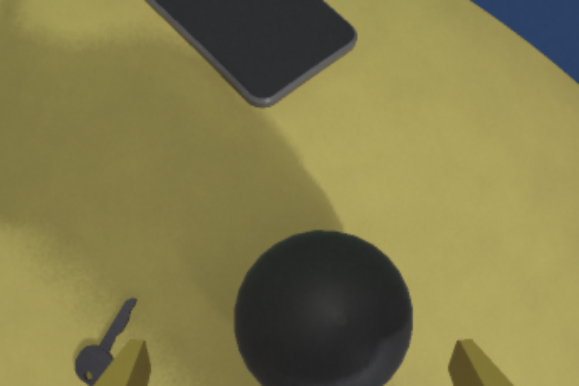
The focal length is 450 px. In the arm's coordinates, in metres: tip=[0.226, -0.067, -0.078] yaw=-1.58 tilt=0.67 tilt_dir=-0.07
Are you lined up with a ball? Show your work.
Ball: pixel (323, 319)
Where the gripper would land if lowered vertically: (301, 355)
Offset right in the picture ≈ 0.006 m
Offset up in the picture ≈ 0.011 m
Picture right, in the arm's axes = (cos(yaw), sin(yaw)) = (cos(-1.58), sin(-1.58)) = (-0.009, -1.000)
Picture up, in the arm's axes = (-sin(yaw), cos(yaw)) = (1.000, -0.009)
Move = offset right * picture right + offset up * picture up = 0.006 * (-0.009, -1.000) + 0.011 * (1.000, -0.009) = (0.011, -0.006) m
Goal = tip + move = (0.226, -0.067) + (0.011, -0.006) = (0.237, -0.073) m
Distance to move = sqrt(0.011^2 + (-0.006)^2) = 0.013 m
Lined up (within 0.02 m)? 0.013 < 0.02, so yes
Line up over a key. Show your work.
Key: pixel (101, 353)
Where the gripper would land if lowered vertically: (301, 355)
Offset right in the picture ≈ -0.083 m
Offset up in the picture ≈ -0.006 m
Picture right, in the arm's axes = (cos(yaw), sin(yaw)) = (cos(-1.58), sin(-1.58)) = (-0.009, -1.000)
Picture up, in the arm's axes = (-sin(yaw), cos(yaw)) = (1.000, -0.009)
Move = offset right * picture right + offset up * picture up = -0.083 * (-0.009, -1.000) + (-0.006) * (1.000, -0.009) = (-0.005, 0.083) m
Goal = tip + move = (0.226, -0.067) + (-0.005, 0.083) = (0.221, 0.016) m
Distance to move = sqrt((-0.005)^2 + 0.083^2) = 0.083 m
Lined up before the move (within 0.02 m)? 0.083 >= 0.02, so no
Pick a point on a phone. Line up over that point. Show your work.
Phone: pixel (234, 4)
Where the gripper would land if lowered vertically: (301, 355)
Offset right in the picture ≈ -0.027 m
Offset up in the picture ≈ 0.173 m
Picture right, in the arm's axes = (cos(yaw), sin(yaw)) = (cos(-1.58), sin(-1.58)) = (-0.009, -1.000)
Picture up, in the arm's axes = (-sin(yaw), cos(yaw)) = (1.000, -0.009)
Move = offset right * picture right + offset up * picture up = -0.027 * (-0.009, -1.000) + 0.173 * (1.000, -0.009) = (0.173, 0.025) m
Goal = tip + move = (0.226, -0.067) + (0.173, 0.025) = (0.399, -0.042) m
Distance to move = sqrt(0.173^2 + 0.025^2) = 0.175 m
Lined up before the move (within 0.02 m)? 0.175 >= 0.02, so no
